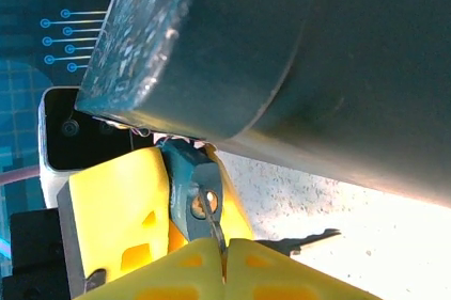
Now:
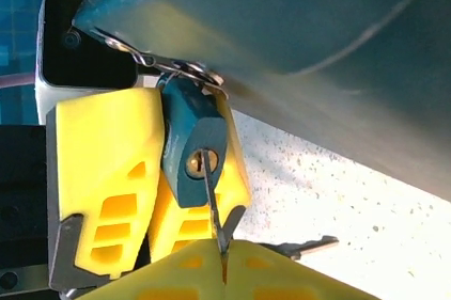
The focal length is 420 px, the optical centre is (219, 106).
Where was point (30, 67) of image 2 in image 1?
[33, 162]
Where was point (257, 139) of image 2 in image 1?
[251, 192]
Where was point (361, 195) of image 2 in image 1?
[349, 223]
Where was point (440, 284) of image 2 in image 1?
[435, 293]
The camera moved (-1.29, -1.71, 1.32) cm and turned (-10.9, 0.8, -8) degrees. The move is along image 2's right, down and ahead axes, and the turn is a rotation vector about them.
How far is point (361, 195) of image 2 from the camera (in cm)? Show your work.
In image 1: (349, 223)
Lens distortion: small
Corrected for the turn = (349, 223) rotated by (10.9, -0.8, 8) degrees = (327, 156)
Shift in y = 156 - 195 = -39 px
Pixels from centre = 156 - 106 = 50 px
Depth = (focal length * move down - pixels from centre * move ahead) / shift = (420 * (-1.71) - 50 * 1.32) / (-39) = (-718.2 - 66) / (-39) = -784.2 / (-39) = 20.1 cm
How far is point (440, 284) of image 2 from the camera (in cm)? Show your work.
In image 1: (435, 293)
Lens distortion: small
Corrected for the turn = (435, 293) rotated by (10.9, -0.8, 8) degrees = (393, 228)
Shift in y = 228 - 284 = -56 px
Pixels from centre = 228 - 106 = 122 px
Depth = (focal length * move down - pixels from centre * move ahead) / shift = (420 * (-1.71) - 122 * 1.32) / (-56) = (-718.2 - 161.04) / (-56) = -879.24 / (-56) = 15.7 cm
